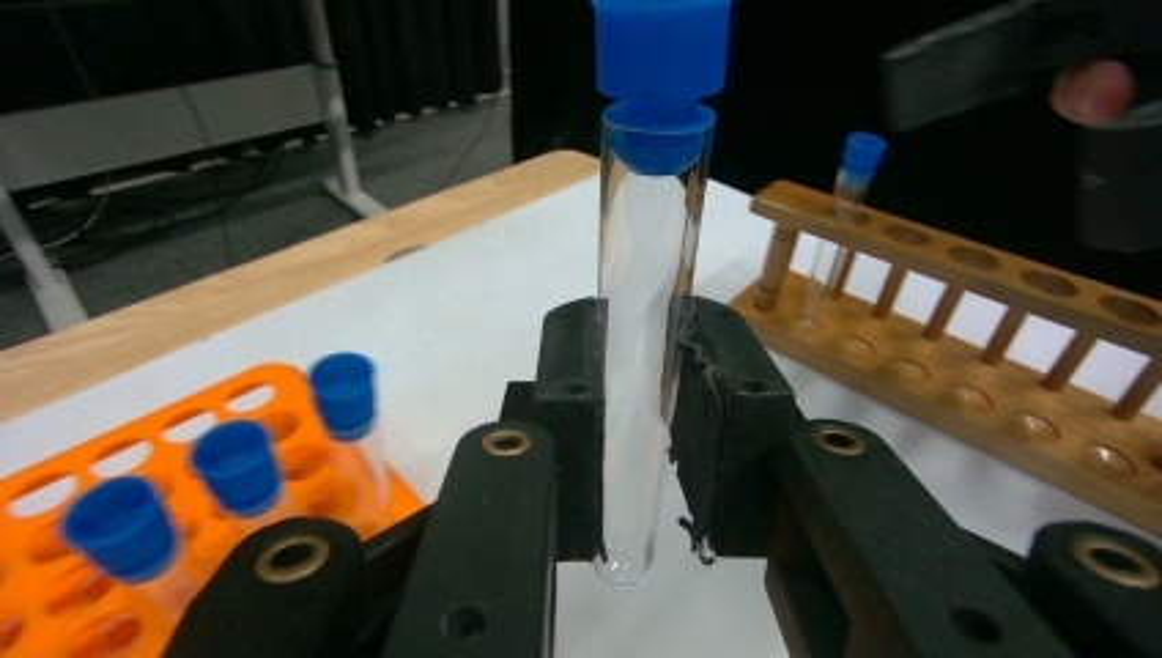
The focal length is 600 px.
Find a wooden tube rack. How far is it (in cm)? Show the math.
Location: (1078, 437)
Edge pixels: (930, 423), (1011, 255)
Size in the image = √((1011 − 930)² + (423 − 255)²) = 187 px
Actual size ≈ 9.0 cm
Depth = focal length × actual size ÷ size in the image = 600 × 9.0 ÷ 187 = 28.9 cm
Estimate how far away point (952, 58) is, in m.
0.181
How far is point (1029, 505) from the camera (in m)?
0.269
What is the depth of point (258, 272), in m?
0.423
